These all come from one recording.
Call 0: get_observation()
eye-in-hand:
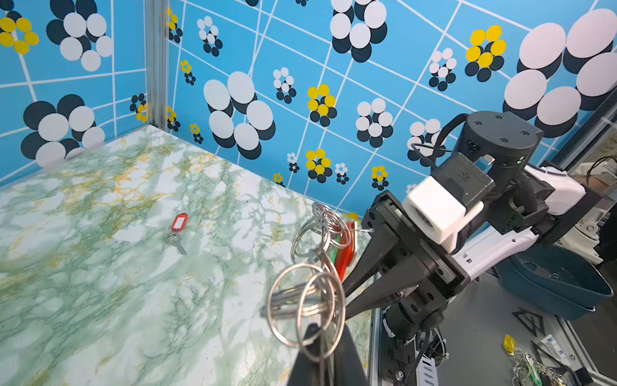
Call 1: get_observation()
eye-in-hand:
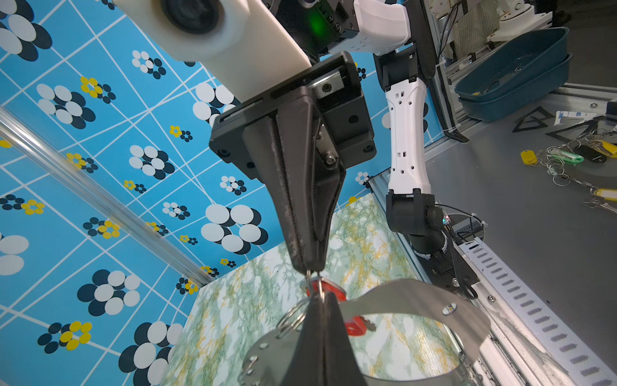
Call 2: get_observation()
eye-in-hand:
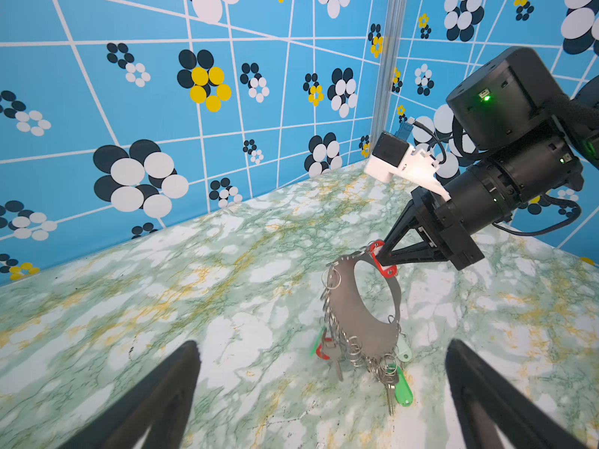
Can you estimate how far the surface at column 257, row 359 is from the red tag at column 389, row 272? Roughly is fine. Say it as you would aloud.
twenty-two centimetres
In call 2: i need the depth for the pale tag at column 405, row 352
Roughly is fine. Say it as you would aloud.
thirty-five centimetres
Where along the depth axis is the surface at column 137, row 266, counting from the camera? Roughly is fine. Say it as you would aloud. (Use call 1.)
sixty-six centimetres
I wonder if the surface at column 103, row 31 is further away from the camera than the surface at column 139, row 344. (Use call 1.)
no
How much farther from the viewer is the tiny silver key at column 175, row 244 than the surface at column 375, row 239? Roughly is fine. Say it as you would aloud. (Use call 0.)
twenty-six centimetres
